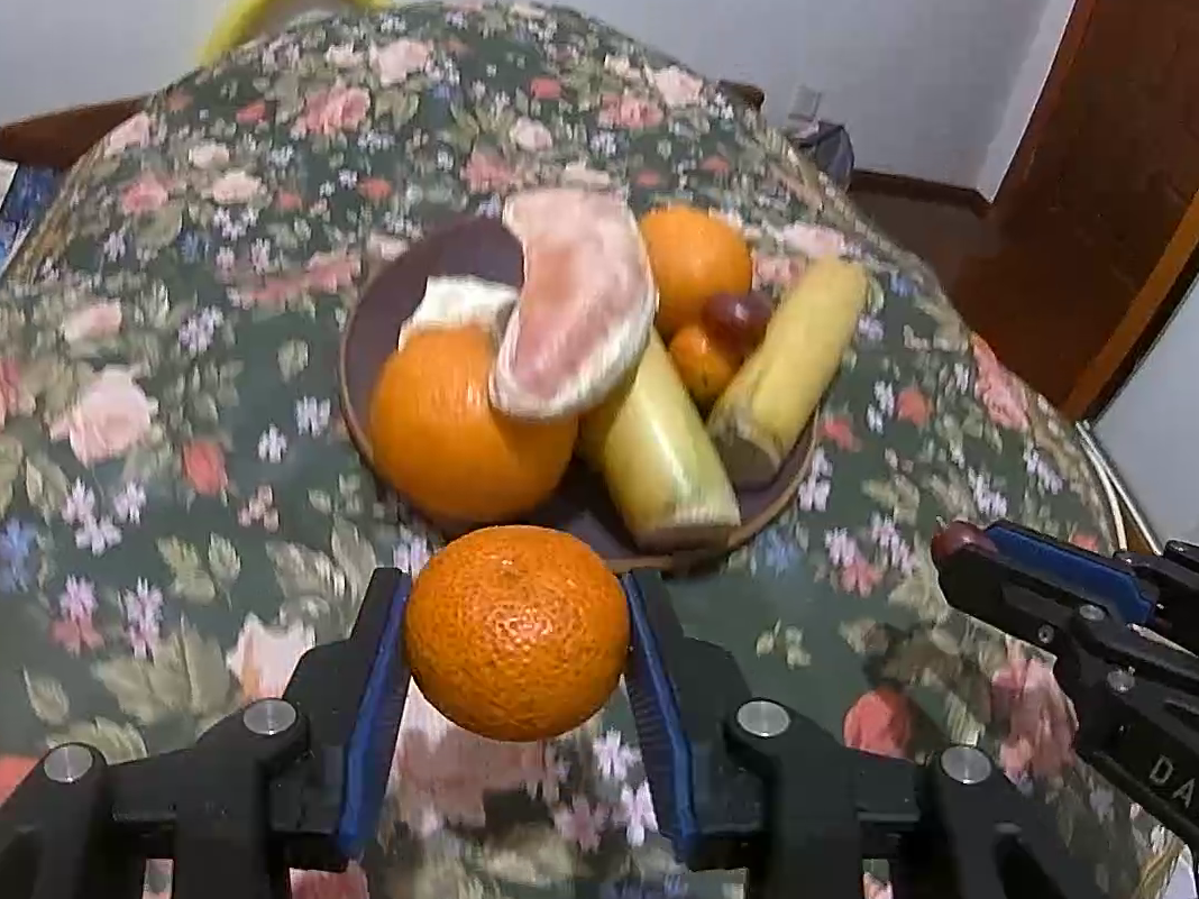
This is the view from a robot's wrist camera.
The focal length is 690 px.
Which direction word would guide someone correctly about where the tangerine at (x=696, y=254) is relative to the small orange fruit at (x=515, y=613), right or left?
right
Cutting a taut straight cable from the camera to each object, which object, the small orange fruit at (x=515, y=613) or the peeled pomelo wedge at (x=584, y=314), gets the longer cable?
the peeled pomelo wedge
